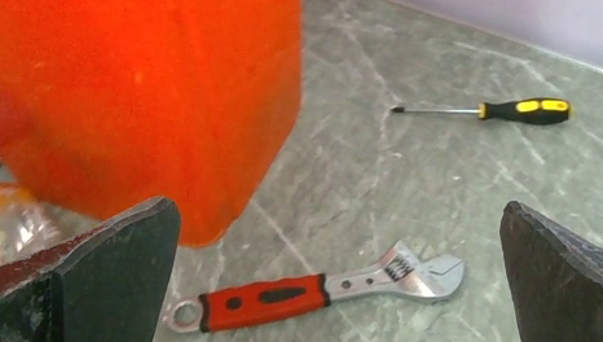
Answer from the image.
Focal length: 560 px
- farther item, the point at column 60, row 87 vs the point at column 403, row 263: the point at column 403, row 263
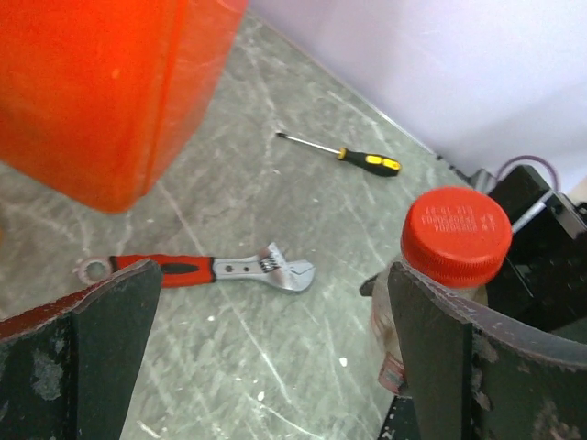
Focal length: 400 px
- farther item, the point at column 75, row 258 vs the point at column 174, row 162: the point at column 174, row 162
